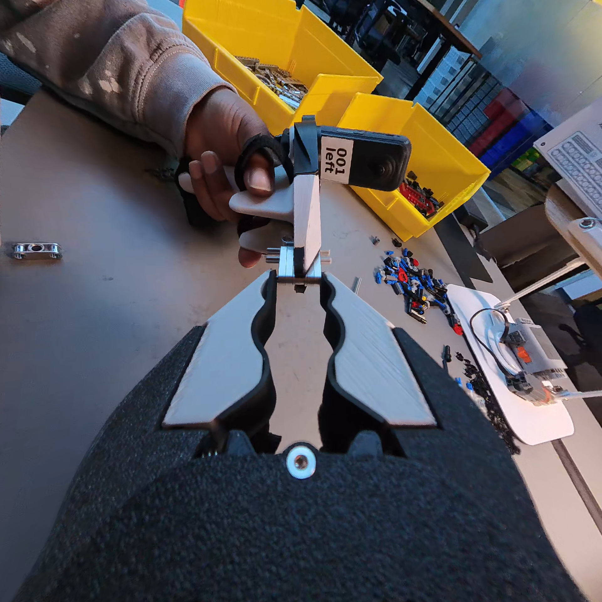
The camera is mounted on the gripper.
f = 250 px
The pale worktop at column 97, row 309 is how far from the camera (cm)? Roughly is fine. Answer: It's roughly 17 cm from the lens.
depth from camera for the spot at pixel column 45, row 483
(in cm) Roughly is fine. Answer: 12 cm or so.
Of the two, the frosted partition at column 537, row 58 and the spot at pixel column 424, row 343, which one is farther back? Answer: I'd go with the frosted partition at column 537, row 58.
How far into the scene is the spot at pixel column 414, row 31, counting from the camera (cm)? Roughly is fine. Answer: The depth is 301 cm.
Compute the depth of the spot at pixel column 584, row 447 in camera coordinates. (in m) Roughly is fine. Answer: 0.35 m, roughly.
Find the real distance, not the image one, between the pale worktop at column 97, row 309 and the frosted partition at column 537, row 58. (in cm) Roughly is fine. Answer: Around 572 cm, point to point.
